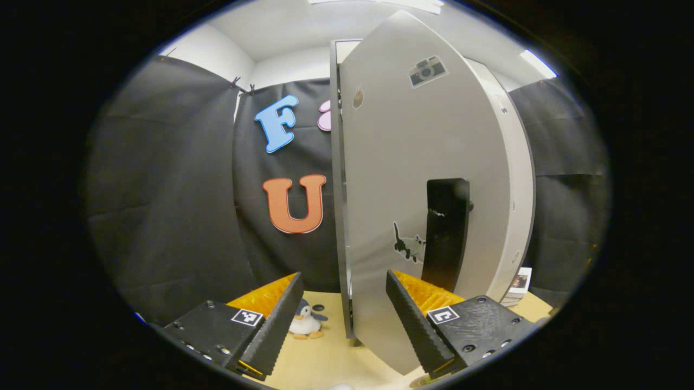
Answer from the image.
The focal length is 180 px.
Input: Of the spot at x=203, y=215 and the small plush penguin at x=304, y=322, which has the smaller depth?
Output: small plush penguin at x=304, y=322
Input: Of the spot at x=232, y=128 and the spot at x=213, y=114, which has the smaller depth?
Output: spot at x=213, y=114
Input: Of the spot at x=324, y=255 and the spot at x=337, y=168, which has the smaller depth?
Output: spot at x=337, y=168
Input: Of the spot at x=225, y=115 and the spot at x=342, y=87, which has the smaller depth?
Output: spot at x=342, y=87
Input: Not the pixel distance, the real one: how far is the small plush penguin at x=304, y=322 from the spot at x=225, y=115, in mm?
Output: 1117
